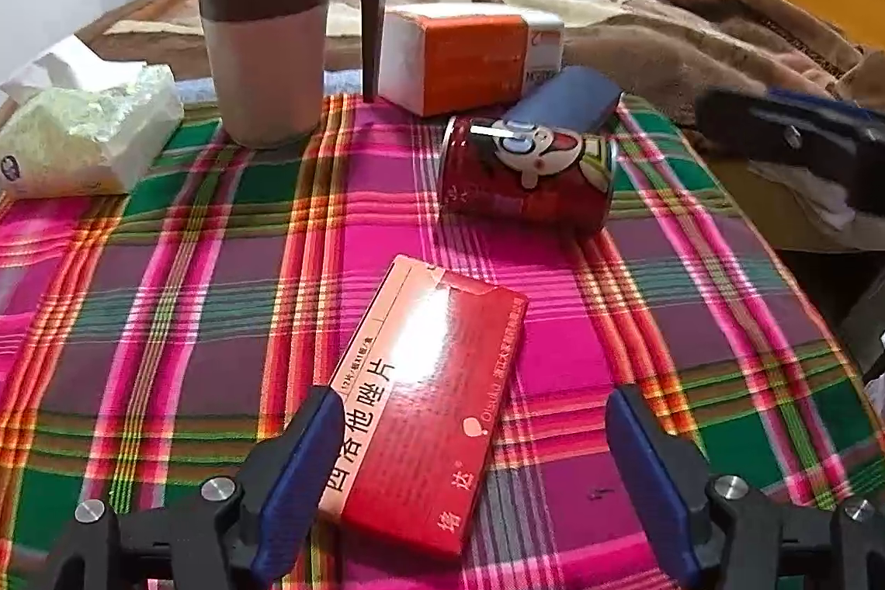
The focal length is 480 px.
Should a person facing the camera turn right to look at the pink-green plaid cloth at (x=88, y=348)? Yes.
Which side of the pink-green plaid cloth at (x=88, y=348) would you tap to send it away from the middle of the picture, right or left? Right.
